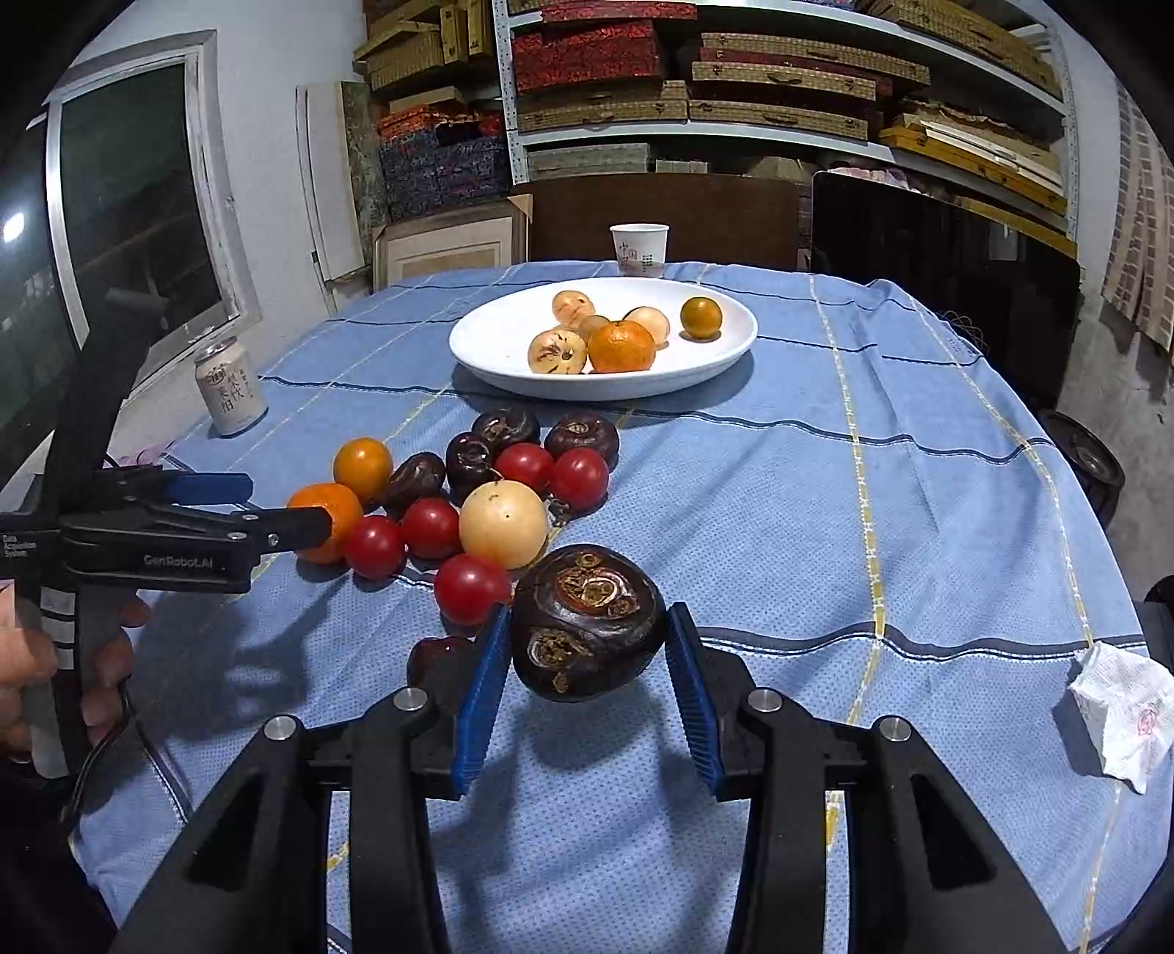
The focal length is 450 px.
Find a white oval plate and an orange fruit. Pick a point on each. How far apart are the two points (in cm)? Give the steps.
White oval plate: at (491, 339), depth ≈ 37.8 cm
Orange fruit: at (621, 346), depth ≈ 28.9 cm
Difference across the image ≈ 11.6 cm
Depth difference = 37.8 - 28.9 = 8.9 cm
Total distance = √(difference across the image² + depth difference²) = √(11.6² + 8.9²) = 14.6 cm
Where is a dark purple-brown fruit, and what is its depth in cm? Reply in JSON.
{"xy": [585, 617], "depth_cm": 11.1}
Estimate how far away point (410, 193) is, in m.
1.341
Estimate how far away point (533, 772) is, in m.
0.131
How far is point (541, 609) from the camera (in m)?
0.112
